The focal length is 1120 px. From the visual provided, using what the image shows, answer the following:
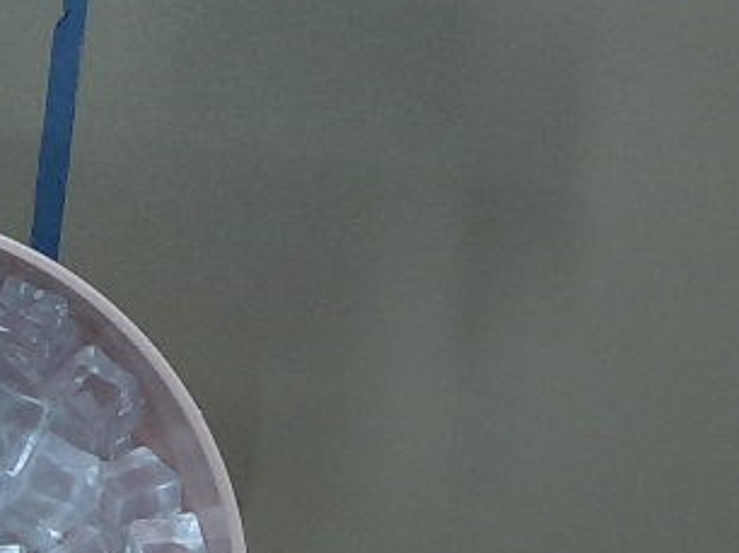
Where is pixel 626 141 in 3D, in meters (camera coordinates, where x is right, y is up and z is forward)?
(0.087, 0.046, 0.402)

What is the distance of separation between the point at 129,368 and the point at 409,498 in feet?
0.40

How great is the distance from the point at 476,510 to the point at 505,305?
2.80 inches

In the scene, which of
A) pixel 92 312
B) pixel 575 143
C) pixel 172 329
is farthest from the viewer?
pixel 575 143

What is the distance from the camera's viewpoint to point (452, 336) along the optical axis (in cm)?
38.8

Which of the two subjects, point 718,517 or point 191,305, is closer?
point 191,305

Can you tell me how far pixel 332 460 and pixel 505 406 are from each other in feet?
0.20

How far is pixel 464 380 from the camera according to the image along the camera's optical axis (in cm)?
38.8

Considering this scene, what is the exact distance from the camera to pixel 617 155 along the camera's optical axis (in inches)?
15.79

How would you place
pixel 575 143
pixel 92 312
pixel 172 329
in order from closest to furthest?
1. pixel 92 312
2. pixel 172 329
3. pixel 575 143

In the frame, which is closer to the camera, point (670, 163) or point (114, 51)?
point (114, 51)

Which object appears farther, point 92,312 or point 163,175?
point 163,175

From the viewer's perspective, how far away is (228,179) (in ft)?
1.24

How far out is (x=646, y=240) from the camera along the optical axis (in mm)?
401

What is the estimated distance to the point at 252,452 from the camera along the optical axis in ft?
1.23

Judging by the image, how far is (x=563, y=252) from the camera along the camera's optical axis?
396 millimetres

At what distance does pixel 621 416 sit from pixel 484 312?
6.0 centimetres

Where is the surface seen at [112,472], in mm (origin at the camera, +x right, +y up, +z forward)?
(-75, -57, 319)

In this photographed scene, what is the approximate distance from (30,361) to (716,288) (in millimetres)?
236

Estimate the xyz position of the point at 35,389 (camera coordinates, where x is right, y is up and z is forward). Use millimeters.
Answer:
(-95, -32, 310)

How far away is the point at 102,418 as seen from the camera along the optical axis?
12.50 inches

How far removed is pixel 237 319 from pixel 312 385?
3.4cm

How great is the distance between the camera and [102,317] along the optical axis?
0.28 meters
